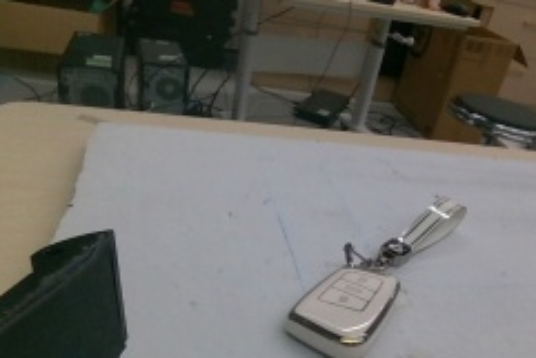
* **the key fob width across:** 3.8cm.
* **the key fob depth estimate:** 23.2cm.
